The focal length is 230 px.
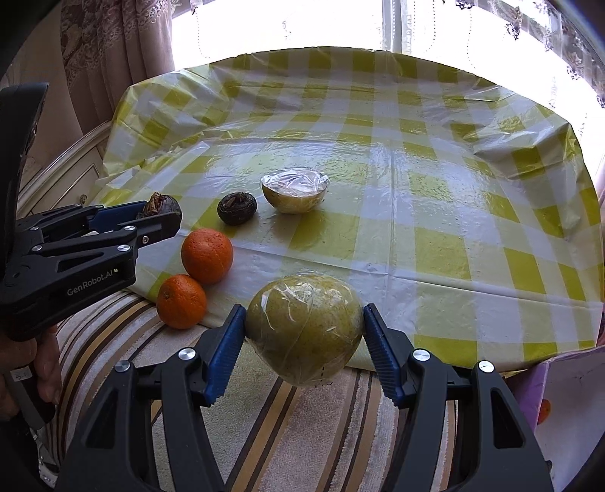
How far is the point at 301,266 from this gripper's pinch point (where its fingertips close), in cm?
6.7

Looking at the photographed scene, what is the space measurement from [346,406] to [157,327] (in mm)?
151

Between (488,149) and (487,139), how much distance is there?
0.097ft

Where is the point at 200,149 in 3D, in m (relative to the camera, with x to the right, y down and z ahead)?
(-0.191, -0.187, 0.371)

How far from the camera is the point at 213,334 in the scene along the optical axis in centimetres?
9.1

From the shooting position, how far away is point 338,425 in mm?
103

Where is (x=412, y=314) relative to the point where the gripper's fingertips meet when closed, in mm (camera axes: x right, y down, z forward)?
(80, 10, 26)

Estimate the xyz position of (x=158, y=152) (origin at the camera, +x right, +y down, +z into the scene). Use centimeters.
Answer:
(-31.5, -21.3, 40.1)

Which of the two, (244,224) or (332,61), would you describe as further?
(332,61)

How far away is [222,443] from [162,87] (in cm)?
61.6

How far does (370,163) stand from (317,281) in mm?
239

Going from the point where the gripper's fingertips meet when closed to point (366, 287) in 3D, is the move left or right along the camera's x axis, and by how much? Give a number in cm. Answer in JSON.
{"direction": "right", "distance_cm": 4.7}

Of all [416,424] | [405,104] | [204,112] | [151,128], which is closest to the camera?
[416,424]

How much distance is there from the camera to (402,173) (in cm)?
27.5

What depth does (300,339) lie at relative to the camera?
93mm

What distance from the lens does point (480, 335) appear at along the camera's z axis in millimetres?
134

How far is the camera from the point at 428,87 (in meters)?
0.406

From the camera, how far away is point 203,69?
1.520ft

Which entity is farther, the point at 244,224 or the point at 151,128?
the point at 151,128

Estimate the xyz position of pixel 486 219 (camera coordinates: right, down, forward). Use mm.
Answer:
(218, -38, 215)

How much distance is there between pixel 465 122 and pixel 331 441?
55.9 cm

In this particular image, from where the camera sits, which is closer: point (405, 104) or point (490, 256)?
point (490, 256)

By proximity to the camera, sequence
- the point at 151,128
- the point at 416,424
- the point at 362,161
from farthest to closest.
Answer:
the point at 151,128
the point at 362,161
the point at 416,424

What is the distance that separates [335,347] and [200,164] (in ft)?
1.159

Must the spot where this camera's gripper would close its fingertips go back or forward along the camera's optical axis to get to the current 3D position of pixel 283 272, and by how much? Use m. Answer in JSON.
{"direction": "forward", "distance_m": 0.060}

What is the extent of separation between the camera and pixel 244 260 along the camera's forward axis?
20.0cm

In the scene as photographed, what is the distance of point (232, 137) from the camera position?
15.41 inches
